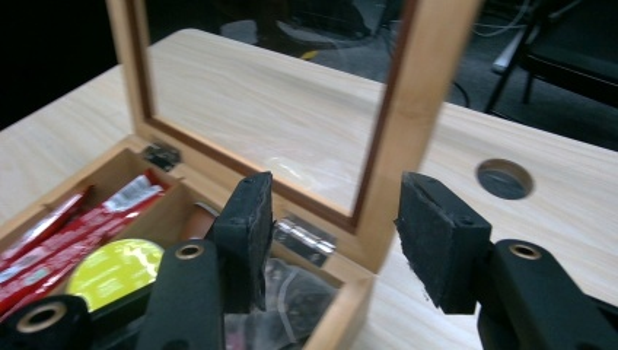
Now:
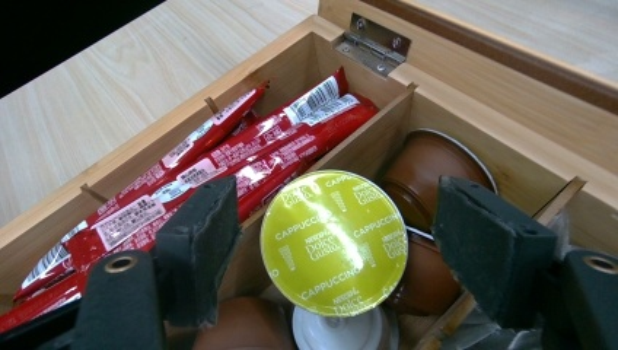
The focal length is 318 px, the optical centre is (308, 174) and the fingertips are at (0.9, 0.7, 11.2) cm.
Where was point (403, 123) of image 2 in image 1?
[185, 200]
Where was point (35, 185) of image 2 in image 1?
out of view
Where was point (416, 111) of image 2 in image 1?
[189, 193]
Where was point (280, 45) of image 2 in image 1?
[101, 159]
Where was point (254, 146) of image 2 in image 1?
[77, 232]
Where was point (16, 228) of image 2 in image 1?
out of view
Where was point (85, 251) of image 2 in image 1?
out of view
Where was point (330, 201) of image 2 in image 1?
[118, 260]
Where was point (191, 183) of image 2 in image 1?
[23, 266]
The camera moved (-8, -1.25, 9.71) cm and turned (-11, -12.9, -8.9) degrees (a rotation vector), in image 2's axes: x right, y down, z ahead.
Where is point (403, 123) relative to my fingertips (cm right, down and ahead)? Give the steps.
Match in image 1: (185, 200)
Lens distortion: small
With the camera's turn undone = (185, 200) rotated by (11, 12.9, 8.9) degrees = (263, 126)
Shift in x = 263 - 403 = -140 px
Pixels from centre = 263 - 308 = -45 px
Depth = (focal length * move right - pixels from centre * move ahead) / shift = (318 * (-8) - (-45) * 9.71) / (-140) = (-2544 - (-436.95)) / (-140) = -2107.05 / (-140) = 15.1 cm
Right of the camera = (x - centre x) * depth / focal length = (403 - 308) * 15.1 / 318 = 4.5 cm
Down from the camera = (y - centre y) * depth / focal length = (123 - 174) * 15.1 / 318 = -2.4 cm
Offset = (right, down, depth) - fingertips = (4.5, -2.4, 15.1) - (0.9, 0.7, 11.2) = (3.6, -3.1, 3.9) cm
Is that point where the fingertips would close? no
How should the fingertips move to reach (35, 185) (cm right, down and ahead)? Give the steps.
Match in image 1: out of view, so can't triangulate
Estimated depth ≈ 25.4 cm
Right of the camera ≈ -22.0 cm
Down from the camera ≈ 0.9 cm
Offset = (right, down, depth) - fingertips = (-22.0, 0.9, 25.4) - (0.9, 0.7, 11.2) = (-22.9, 0.2, 14.2) cm
Is that point where the fingertips would close? no
